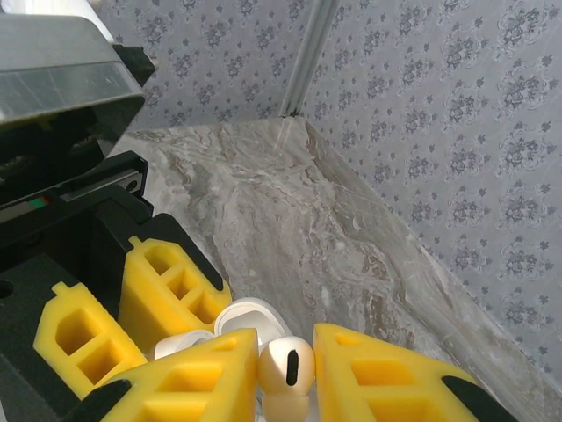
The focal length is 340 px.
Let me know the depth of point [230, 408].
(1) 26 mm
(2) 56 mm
2
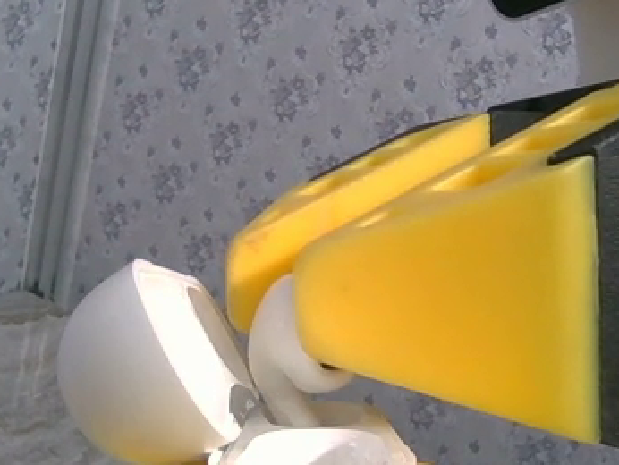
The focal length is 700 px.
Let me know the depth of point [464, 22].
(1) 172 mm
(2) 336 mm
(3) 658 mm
3
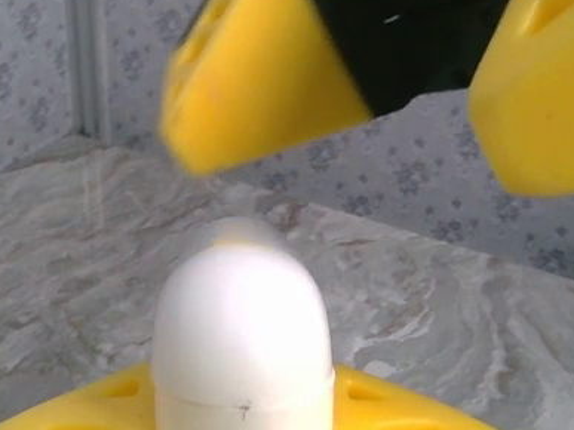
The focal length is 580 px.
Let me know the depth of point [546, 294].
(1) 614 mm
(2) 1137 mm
1
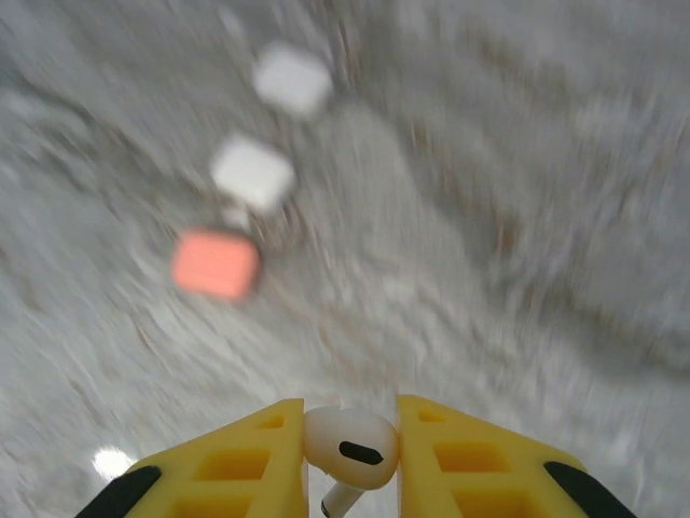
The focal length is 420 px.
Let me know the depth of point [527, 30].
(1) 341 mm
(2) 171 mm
1
